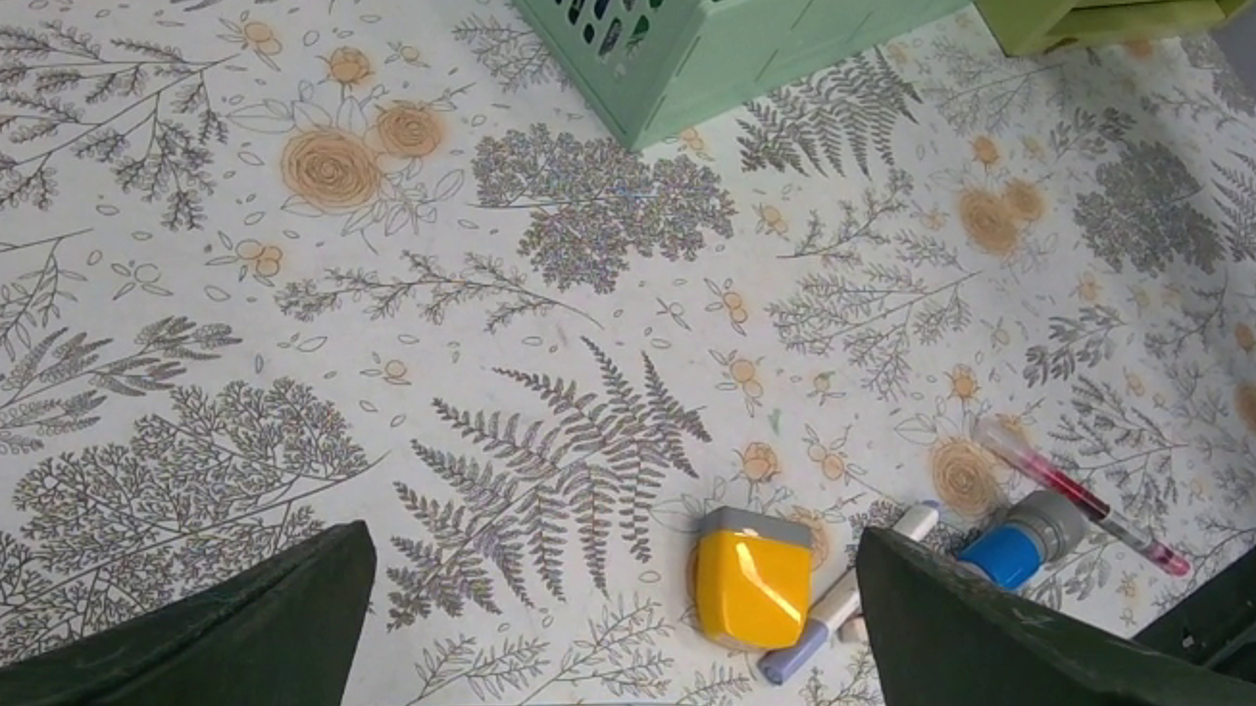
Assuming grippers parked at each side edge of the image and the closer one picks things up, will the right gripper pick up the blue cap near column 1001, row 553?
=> Yes
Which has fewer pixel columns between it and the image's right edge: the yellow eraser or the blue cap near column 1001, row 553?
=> The blue cap
